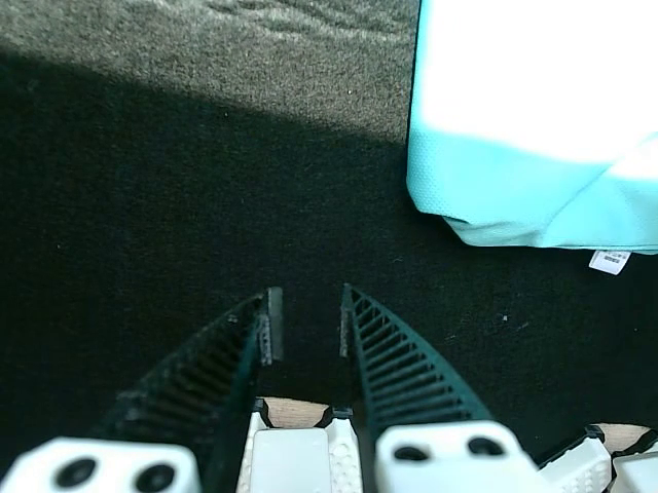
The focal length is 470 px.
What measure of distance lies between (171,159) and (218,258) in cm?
5.0

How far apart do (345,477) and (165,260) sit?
0.515ft

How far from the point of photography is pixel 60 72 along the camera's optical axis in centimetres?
17.9

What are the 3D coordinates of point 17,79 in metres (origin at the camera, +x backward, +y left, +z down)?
(-0.180, 0.115, -0.062)

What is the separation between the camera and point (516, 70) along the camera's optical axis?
179 mm

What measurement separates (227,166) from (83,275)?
88 millimetres

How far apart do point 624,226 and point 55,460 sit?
230mm

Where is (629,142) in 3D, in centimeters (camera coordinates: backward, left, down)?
(-19.2, -12.8, -4.0)

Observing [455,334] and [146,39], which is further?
[455,334]

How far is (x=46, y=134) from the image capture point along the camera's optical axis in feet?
0.623

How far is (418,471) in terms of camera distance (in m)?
0.072

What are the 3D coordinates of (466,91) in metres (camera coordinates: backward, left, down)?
(-0.182, -0.058, -0.057)

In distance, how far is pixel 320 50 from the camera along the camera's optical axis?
0.178 metres

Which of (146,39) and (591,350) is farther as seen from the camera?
(591,350)

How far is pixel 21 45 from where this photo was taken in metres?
0.175

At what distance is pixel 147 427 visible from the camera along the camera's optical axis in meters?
0.081

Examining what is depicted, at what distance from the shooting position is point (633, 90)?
184 mm

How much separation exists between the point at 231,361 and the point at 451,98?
0.135 meters

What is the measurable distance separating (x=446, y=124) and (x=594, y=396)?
0.188 metres

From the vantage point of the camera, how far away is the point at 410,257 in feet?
0.723
